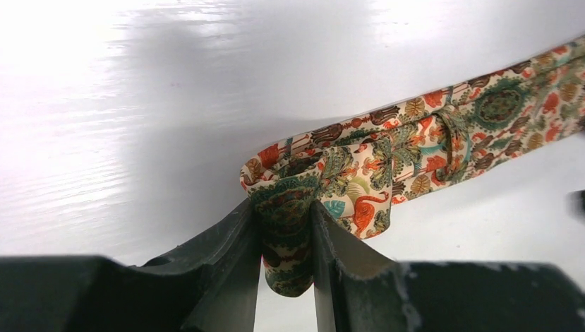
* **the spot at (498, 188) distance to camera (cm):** 23.4
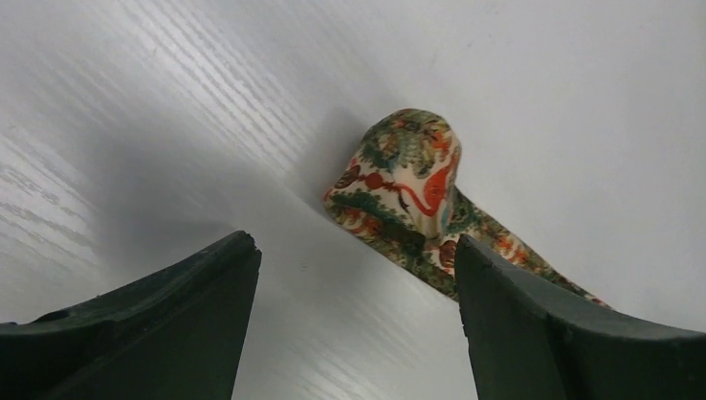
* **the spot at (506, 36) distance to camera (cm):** 19.8
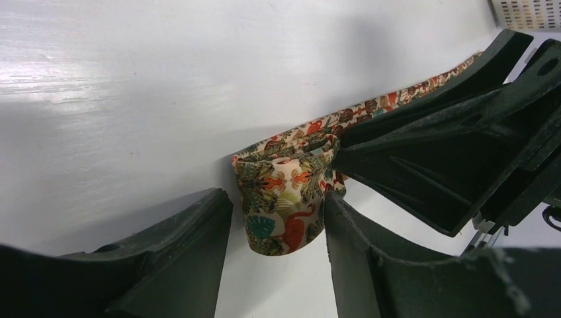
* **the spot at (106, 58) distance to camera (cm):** 11.1
